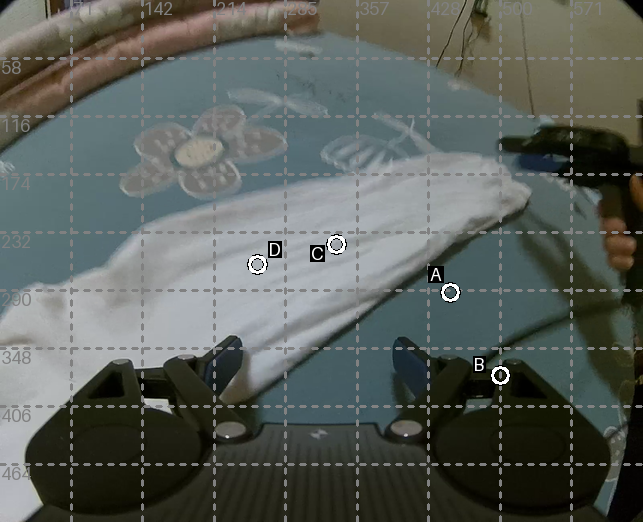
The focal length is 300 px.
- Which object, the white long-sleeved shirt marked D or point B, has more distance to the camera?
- the white long-sleeved shirt marked D
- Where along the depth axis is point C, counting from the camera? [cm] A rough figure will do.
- 22 centimeters
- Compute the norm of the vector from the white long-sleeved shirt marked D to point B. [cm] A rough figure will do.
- 16 centimeters
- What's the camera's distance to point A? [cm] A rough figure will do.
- 22 centimeters
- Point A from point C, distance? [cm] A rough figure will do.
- 10 centimeters
